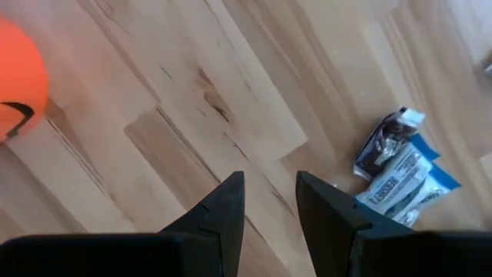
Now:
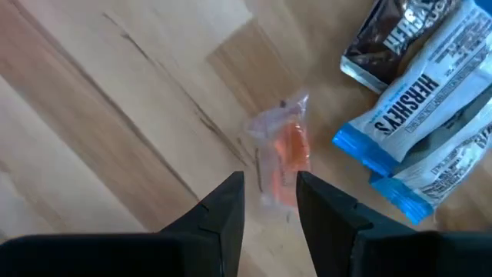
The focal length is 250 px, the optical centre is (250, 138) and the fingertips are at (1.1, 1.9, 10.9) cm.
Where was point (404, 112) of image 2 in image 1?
[383, 194]
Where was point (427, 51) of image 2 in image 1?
[393, 165]
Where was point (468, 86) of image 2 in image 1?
[411, 183]
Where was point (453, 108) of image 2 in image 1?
[405, 193]
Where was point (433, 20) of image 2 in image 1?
[395, 152]
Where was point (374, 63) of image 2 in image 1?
[368, 168]
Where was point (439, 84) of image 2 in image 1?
[399, 181]
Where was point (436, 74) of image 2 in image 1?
[398, 176]
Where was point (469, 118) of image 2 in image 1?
[412, 198]
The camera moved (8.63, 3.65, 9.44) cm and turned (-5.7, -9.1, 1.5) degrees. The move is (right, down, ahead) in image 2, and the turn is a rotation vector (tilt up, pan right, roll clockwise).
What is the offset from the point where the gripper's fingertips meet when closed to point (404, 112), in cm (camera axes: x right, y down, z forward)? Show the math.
Match in image 1: (383, 194)
Lens distortion: small
Corrected for the turn = (383, 194) rotated by (5.7, 9.1, -1.5) degrees = (437, 169)
Shift in y = 169 - 112 = 57 px
Pixels from centre = 169 - 138 = 31 px
Depth = (focal length * move down - pixels from centre * move ahead) / shift = (250 * 3.65 - 31 * 9.44) / 57 = (912.5 - 292.64) / 57 = 619.86 / 57 = 10.9 cm
Right of the camera = (x - centre x) * depth / focal length = (404 - 250) * 10.9 / 250 = 6.7 cm
Down from the camera = (y - centre y) * depth / focal length = (112 - 138) * 10.9 / 250 = -1.1 cm
Offset = (right, down, depth) - fingertips = (6.7, -1.1, 10.9) - (1.1, 1.9, 10.9) = (5.6, -3.0, 0.0) cm
Would closing now pinch that exact spot? no
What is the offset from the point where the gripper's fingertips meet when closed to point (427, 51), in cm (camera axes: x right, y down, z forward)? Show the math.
Match in image 1: (393, 165)
Lens distortion: small
Corrected for the turn = (393, 165) rotated by (5.7, 9.1, -1.5) degrees = (451, 137)
Shift in y = 137 - 51 = 86 px
Pixels from centre = 137 - 138 = -1 px
Depth = (focal length * move down - pixels from centre * move ahead) / shift = (250 * 3.65 - (-1) * 9.44) / 86 = (912.5 - (-9.44)) / 86 = 921.94 / 86 = 10.7 cm
Right of the camera = (x - centre x) * depth / focal length = (427 - 250) * 10.7 / 250 = 7.6 cm
Down from the camera = (y - centre y) * depth / focal length = (51 - 138) * 10.7 / 250 = -3.7 cm
Offset = (right, down, depth) - fingertips = (7.6, -3.7, 10.7) - (1.1, 1.9, 10.9) = (6.5, -5.6, -0.2) cm
Would closing now pinch that exact spot? no
